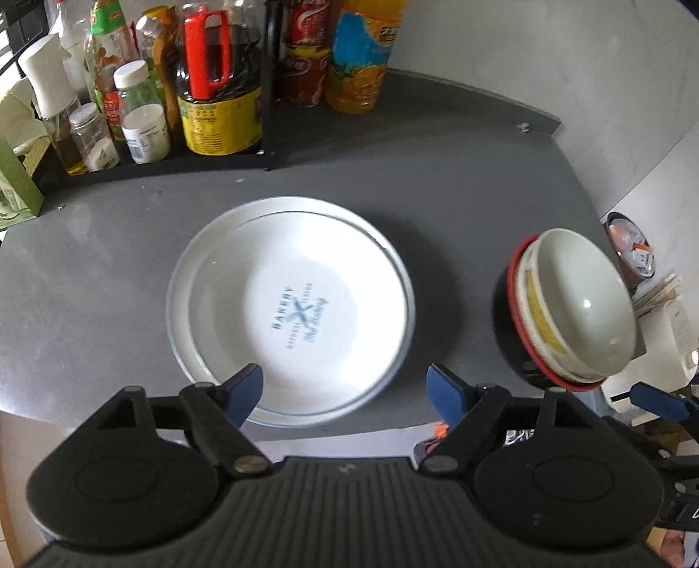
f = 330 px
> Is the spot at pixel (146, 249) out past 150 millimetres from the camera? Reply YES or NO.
YES
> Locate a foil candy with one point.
The camera can't see the foil candy from here.
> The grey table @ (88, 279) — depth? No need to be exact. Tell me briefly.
About 277 millimetres from the camera.
